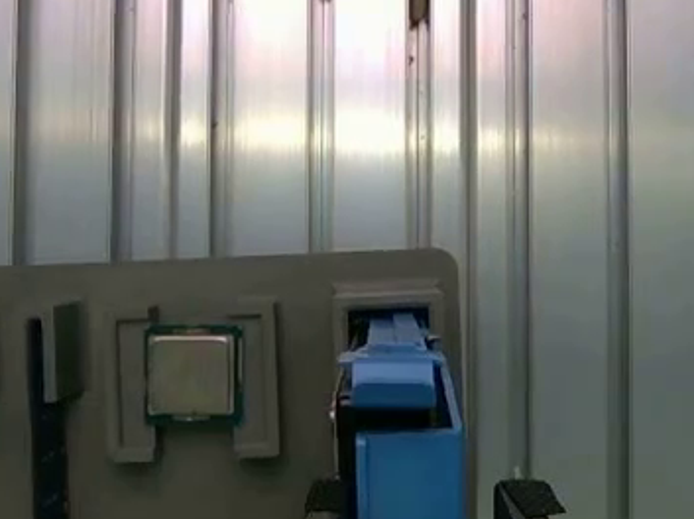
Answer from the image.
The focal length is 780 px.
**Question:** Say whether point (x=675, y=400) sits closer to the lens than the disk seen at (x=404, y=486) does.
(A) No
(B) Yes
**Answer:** A

